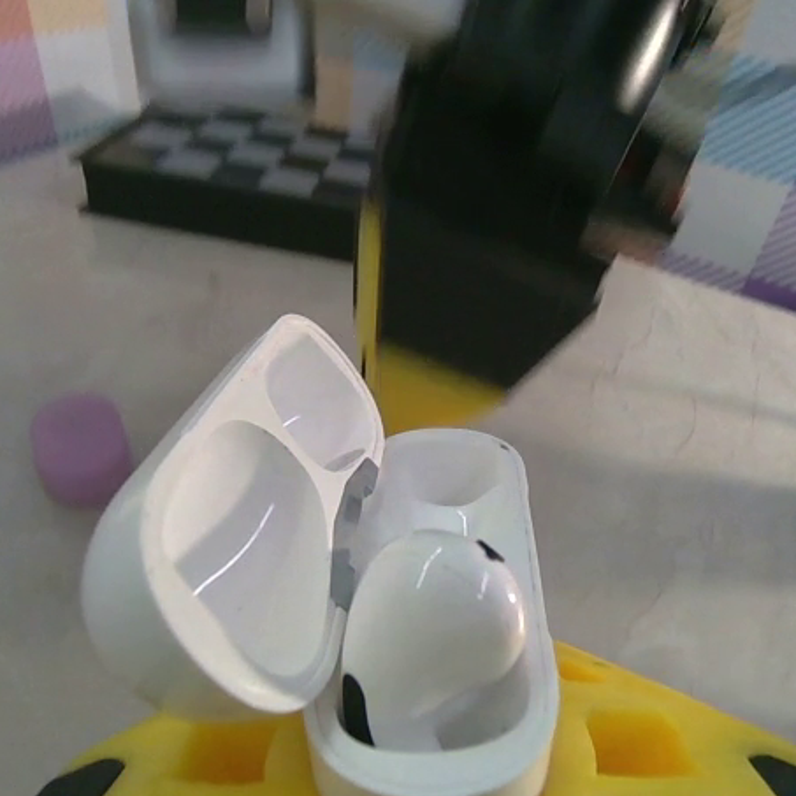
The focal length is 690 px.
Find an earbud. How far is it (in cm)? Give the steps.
Location: (434, 631)
Opposite edges: (344, 630), (518, 655)
Size in pixels = sqrt((518 - 344)^2 + (655 - 630)^2) = 176 px
True size ≈ 1.4 cm
Depth = focal length * true size / size in pixels = 690 * 1.4 / 176 = 5.5 cm
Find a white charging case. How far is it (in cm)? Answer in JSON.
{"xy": [236, 543], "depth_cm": 5.8}
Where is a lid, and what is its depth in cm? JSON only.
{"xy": [217, 578], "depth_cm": 5.4}
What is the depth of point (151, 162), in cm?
52.5
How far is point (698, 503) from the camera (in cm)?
38.3
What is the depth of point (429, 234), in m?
0.153
